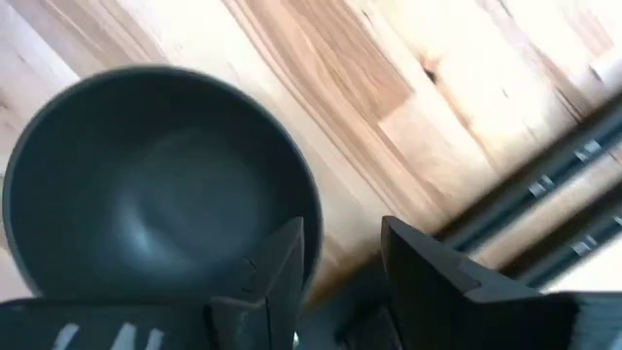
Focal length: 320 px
Input: How far ahead of the fingertips, along the gripper's axis, is the black bowl at 158,174? [inches] A rough figure will do. Spell it out.
Output: four inches
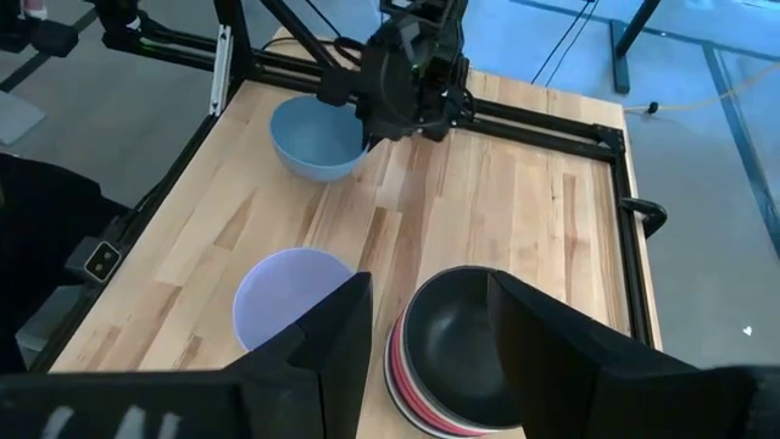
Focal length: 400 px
Input: How far ahead of the fingertips, along the gripper's axis, is the black bowl at 467,395? [inches] A rough figure will do. Spell it out.
Output: eight inches
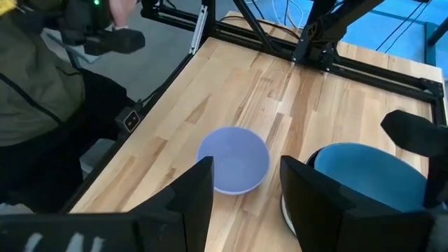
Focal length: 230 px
Input: How far ahead of the fingertips, along the gripper's axis, is the blue bowl at 236,149? [inches] A rough figure will do. Spell it out.
Output: fourteen inches
